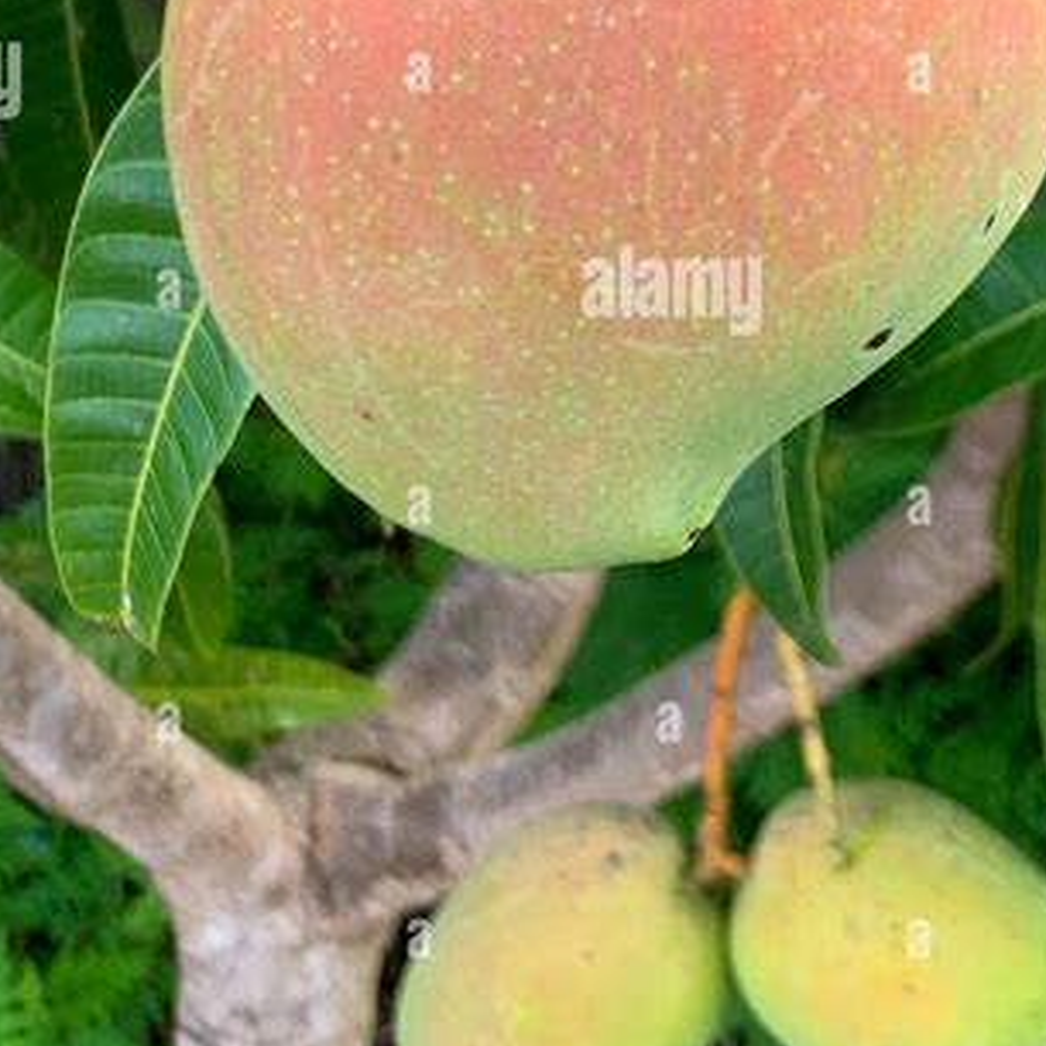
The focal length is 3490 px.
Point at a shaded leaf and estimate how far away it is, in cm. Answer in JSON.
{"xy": [135, 382], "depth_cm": 50.6}
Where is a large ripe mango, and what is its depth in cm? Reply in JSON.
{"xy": [619, 53], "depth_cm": 37.2}
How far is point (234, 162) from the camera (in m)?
0.389
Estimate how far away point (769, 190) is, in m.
0.378
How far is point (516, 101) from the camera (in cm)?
37.2
